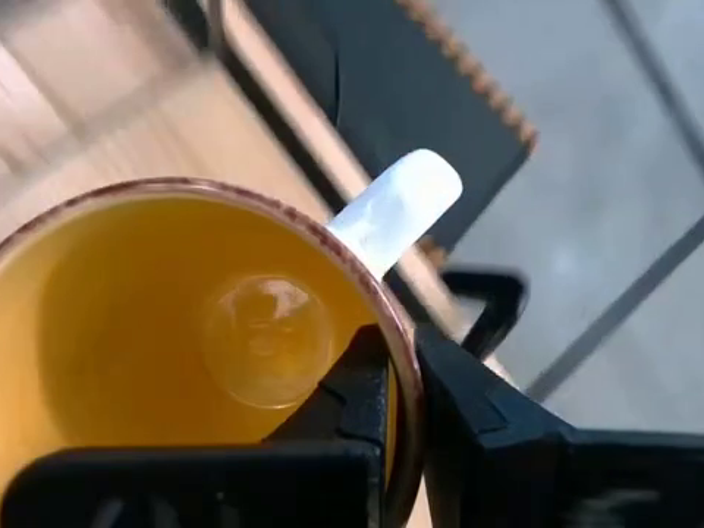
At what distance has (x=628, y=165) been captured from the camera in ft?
4.802

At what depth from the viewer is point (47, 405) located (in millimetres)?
111

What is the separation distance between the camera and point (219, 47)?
298 millimetres

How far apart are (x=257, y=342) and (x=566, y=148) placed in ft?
4.804

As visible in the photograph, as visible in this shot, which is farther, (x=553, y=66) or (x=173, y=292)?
(x=553, y=66)

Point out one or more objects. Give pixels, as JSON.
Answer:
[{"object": "pale handle", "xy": [402, 206]}]

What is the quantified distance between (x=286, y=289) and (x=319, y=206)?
0.161 m

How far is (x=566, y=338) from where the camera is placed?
1.403 metres

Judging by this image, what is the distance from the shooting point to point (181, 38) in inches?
12.39

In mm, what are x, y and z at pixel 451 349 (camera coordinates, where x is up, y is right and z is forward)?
(-16, 19, 90)

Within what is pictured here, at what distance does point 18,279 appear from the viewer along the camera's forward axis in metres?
0.097

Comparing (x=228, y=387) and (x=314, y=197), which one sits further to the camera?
(x=314, y=197)

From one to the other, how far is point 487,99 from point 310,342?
49.93 inches

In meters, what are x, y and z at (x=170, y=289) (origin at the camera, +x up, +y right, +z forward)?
(-0.007, -0.050, 0.131)

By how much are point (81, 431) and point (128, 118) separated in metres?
0.203

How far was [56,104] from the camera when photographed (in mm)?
296

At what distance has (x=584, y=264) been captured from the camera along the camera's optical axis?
141.8cm
